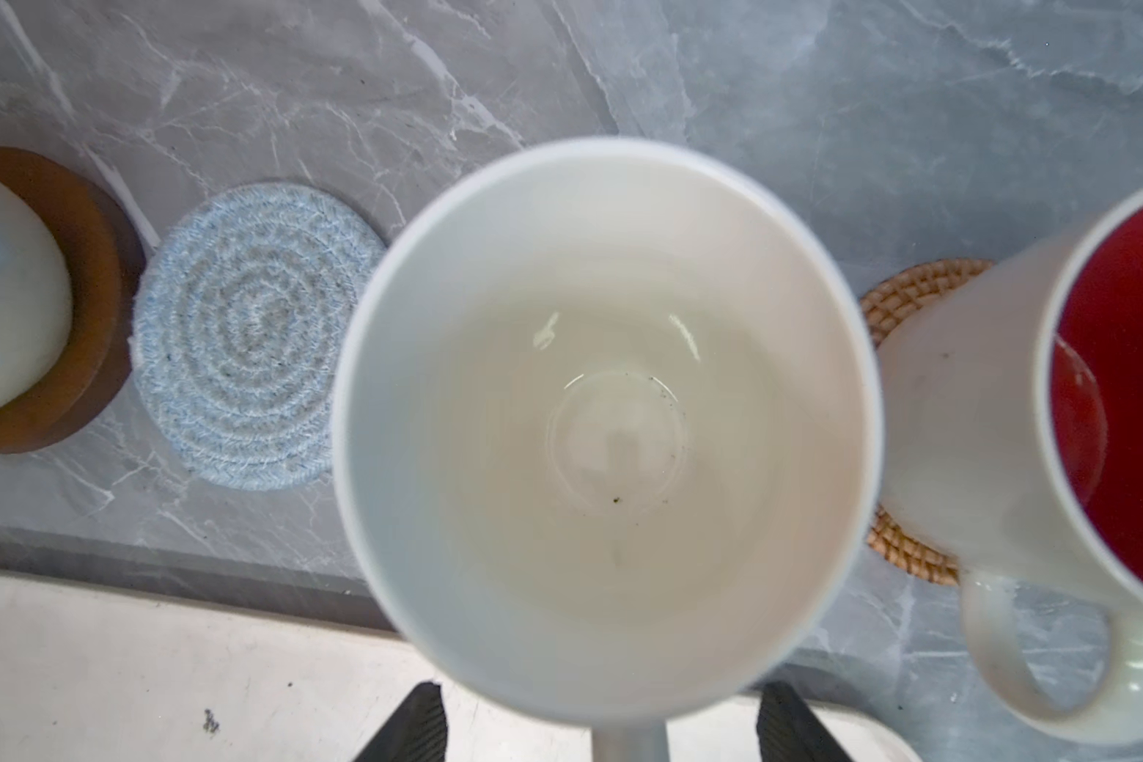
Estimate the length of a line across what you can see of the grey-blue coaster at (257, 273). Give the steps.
True size ≈ 10.8 cm
Edges: (209, 480), (282, 182)
Apparent size = √((282 - 209)² + (480 - 182)²) = 307 px
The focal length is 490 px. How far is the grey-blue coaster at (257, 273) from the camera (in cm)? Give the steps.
Depth = focal length × true size / apparent size = 490 × 10.8 / 307 = 17.2 cm
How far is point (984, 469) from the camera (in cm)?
10.6
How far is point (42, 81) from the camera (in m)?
0.202
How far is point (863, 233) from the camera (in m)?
0.184
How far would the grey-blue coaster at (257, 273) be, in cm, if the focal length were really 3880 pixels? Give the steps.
Depth = focal length × true size / apparent size = 3880 × 10.8 / 307 = 136.5 cm
